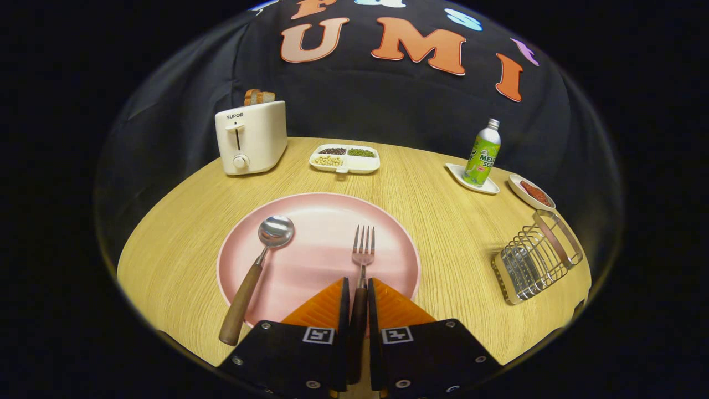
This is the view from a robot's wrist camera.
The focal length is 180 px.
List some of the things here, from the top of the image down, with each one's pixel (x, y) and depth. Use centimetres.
1. bread slice: [250, 95]; 28.6 cm
2. bread slice: [262, 97]; 29.0 cm
3. white toaster: [251, 139]; 29.1 cm
4. green bottle: [483, 154]; 33.0 cm
5. white divided tray: [353, 164]; 39.0 cm
6. white oval dish: [489, 187]; 39.1 cm
7. spoon: [276, 231]; 20.3 cm
8. pink plate: [318, 255]; 19.4 cm

